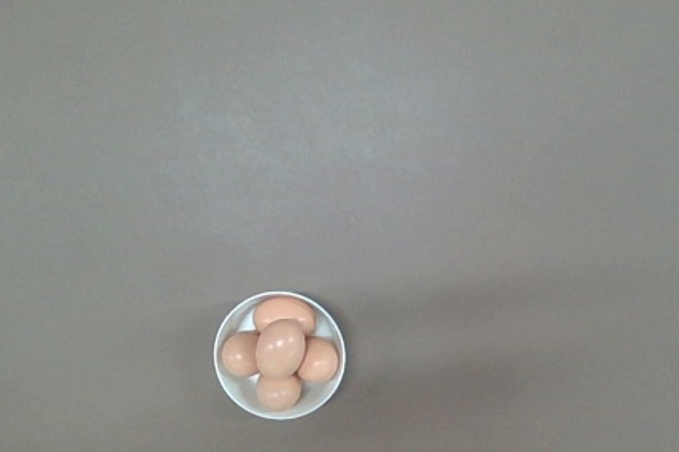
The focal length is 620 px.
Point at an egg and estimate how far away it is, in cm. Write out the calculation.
Pixel: (281, 349)
Edge pixels: (280, 321), (280, 378)
Size in the image = 378 - 321 = 57 px
True size ≈ 5.1 cm
Distance = focal length · true size / size in the image = 620 · 5.1 / 57 = 55.5 cm
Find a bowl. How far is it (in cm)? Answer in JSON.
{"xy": [316, 394], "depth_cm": 57.1}
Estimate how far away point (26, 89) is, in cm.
56.1
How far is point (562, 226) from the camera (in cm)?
58.9
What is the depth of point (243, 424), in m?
0.616
